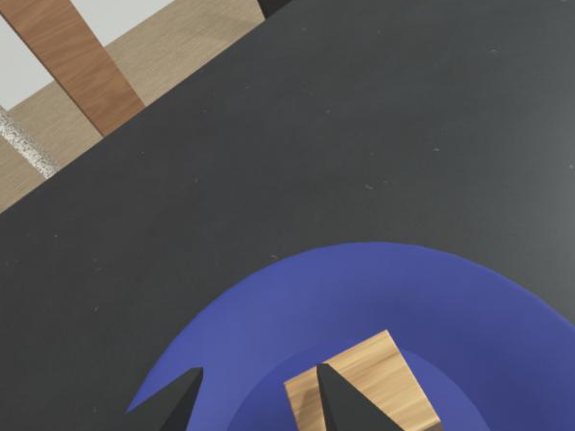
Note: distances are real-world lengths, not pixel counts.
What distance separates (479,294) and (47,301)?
1.056 feet

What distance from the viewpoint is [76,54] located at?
4.080 ft

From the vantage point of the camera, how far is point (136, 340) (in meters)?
0.282

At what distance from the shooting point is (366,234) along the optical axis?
27.0cm

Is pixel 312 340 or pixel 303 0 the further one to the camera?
pixel 303 0

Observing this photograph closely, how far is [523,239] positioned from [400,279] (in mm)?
71

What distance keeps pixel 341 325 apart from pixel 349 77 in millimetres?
262

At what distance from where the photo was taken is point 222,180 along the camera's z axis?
0.369m

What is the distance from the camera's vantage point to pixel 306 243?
28.4cm

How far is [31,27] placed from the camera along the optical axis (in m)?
1.152

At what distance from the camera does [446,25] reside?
403 mm

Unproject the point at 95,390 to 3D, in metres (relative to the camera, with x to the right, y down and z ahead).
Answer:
(-0.120, 0.109, 0.267)

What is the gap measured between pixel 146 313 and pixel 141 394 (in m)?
0.079

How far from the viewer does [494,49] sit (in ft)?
1.145

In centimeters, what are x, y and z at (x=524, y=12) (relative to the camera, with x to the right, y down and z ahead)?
(20.7, -17.9, 36.9)
